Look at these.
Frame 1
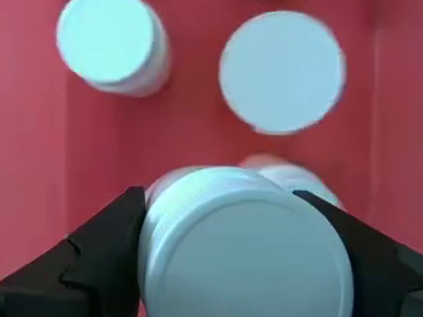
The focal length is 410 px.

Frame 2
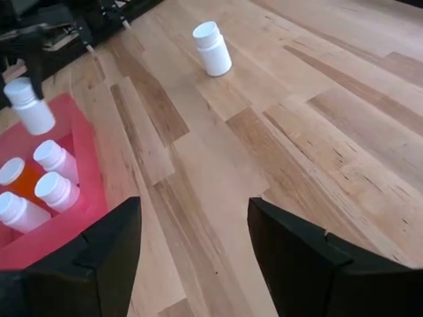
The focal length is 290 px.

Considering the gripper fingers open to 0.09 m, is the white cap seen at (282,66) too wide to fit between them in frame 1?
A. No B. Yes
A. No
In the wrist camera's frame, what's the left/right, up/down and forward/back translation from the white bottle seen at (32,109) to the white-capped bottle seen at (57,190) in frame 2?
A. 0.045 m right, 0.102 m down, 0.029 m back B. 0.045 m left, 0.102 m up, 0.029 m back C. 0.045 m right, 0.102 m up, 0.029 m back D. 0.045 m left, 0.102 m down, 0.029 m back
A. 0.045 m right, 0.102 m down, 0.029 m back
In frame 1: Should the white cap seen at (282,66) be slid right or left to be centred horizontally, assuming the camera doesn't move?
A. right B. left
B. left
